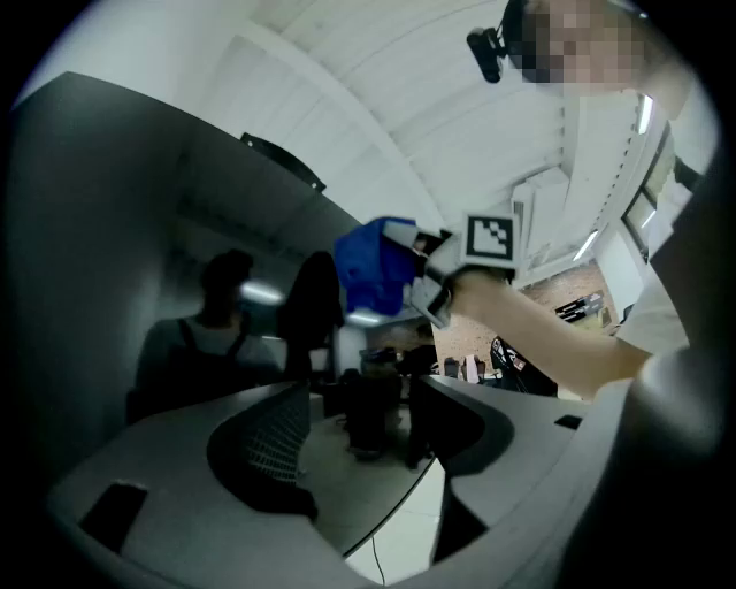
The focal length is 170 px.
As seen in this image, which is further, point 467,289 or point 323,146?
point 323,146

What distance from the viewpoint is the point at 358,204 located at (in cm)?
171.2

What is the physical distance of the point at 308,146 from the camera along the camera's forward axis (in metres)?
1.10

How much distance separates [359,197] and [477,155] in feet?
4.03

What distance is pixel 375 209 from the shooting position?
1.80 m

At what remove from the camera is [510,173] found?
4.323ft

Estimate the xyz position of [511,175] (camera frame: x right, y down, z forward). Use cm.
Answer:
(156.0, -126.5, 134.0)

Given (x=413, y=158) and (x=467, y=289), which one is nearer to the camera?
(x=467, y=289)

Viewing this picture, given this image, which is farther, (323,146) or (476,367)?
(476,367)

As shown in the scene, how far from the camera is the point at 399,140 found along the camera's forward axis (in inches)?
44.32

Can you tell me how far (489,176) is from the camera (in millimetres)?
1394

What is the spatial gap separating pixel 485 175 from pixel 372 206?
1266mm

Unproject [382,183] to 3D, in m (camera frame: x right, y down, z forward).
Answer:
(0.148, -1.037, 1.495)

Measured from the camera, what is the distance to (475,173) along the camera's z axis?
138.0 cm

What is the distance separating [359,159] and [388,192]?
1.499 feet

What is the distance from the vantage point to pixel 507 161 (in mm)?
1201

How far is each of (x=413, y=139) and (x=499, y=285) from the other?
1.58 meters
